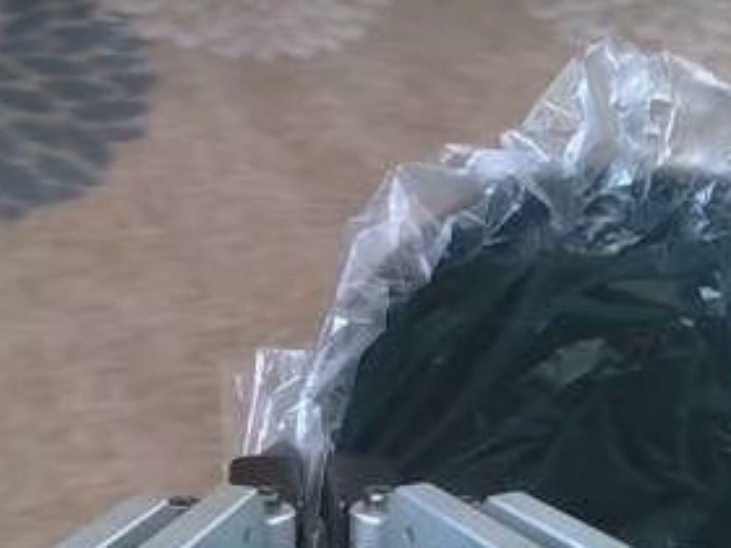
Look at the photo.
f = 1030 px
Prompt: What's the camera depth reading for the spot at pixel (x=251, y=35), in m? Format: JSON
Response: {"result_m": 0.898}

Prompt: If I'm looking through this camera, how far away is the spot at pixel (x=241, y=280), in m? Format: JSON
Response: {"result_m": 0.695}

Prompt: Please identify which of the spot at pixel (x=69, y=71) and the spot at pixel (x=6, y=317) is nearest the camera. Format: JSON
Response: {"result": "spot at pixel (x=6, y=317)"}

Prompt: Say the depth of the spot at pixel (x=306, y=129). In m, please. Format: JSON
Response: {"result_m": 0.824}

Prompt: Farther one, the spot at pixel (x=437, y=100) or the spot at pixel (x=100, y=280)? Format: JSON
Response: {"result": "spot at pixel (x=437, y=100)"}

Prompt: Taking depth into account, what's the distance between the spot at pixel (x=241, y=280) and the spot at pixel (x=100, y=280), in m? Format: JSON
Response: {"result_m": 0.095}

